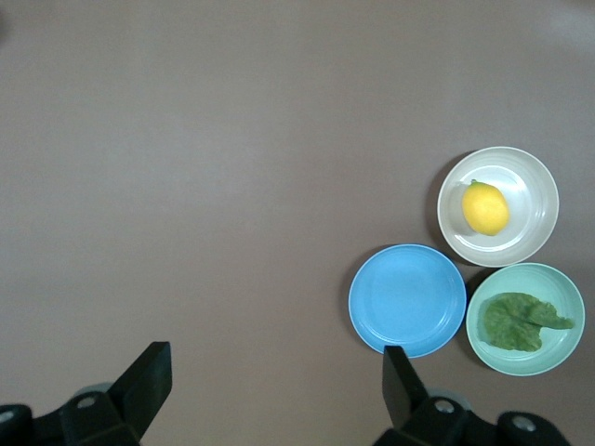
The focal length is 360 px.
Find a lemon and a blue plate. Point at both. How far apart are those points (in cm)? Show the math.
Lemon: at (486, 213), depth: about 54.4 cm
Blue plate: at (407, 295), depth: about 62.5 cm
Gap in the image plane: about 16.9 cm
Depth gap = 62.5 - 54.4 = 8.1 cm
Straight-line distance = sqrt(gap in the image plane^2 + depth gap^2) = sqrt(16.9^2 + 8.1^2) = 18.7 cm
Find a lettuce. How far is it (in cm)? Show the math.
Location: (515, 316)
Edge pixels: (483, 321), (573, 321)
Apparent size = 573 - 483 = 90 px
Actual size: about 15.0 cm
Depth = focal length * actual size / apparent size = 360 * 15.0 / 90 = 60.0 cm
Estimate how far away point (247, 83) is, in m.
0.598
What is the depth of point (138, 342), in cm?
64.6
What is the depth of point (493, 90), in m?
0.592
